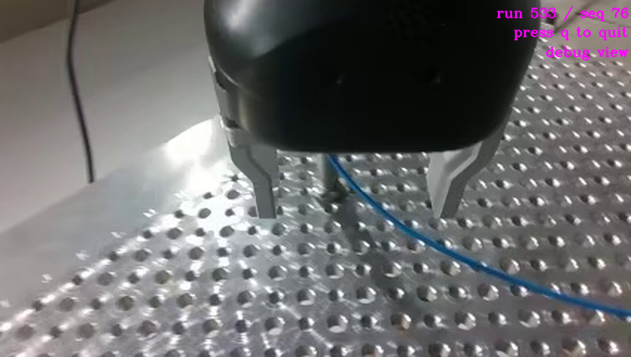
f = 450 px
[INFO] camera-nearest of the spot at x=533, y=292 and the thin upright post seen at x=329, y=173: The spot at x=533, y=292.
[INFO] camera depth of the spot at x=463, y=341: 195mm.
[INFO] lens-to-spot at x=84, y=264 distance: 235mm.
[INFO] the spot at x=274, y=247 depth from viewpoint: 237mm.
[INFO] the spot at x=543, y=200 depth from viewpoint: 253mm.
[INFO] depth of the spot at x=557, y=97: 322mm.
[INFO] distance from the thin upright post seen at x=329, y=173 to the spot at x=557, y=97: 187mm.
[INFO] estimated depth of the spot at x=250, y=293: 218mm.
